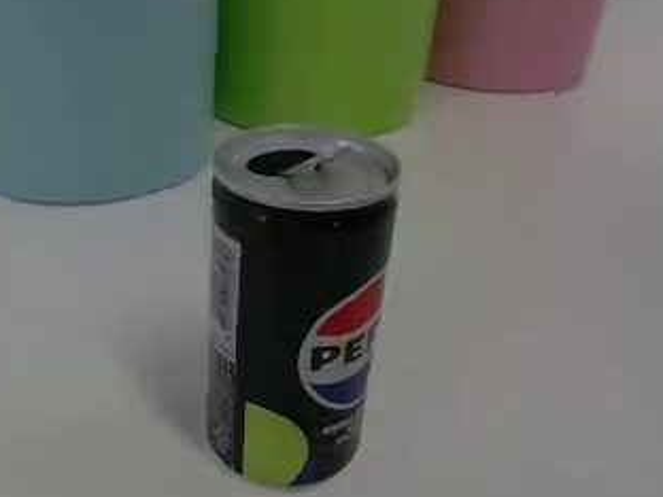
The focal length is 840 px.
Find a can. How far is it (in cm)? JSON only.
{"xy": [300, 243], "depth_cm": 21.7}
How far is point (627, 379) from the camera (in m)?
0.32
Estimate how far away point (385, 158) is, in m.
0.24
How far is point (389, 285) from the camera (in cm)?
37.2
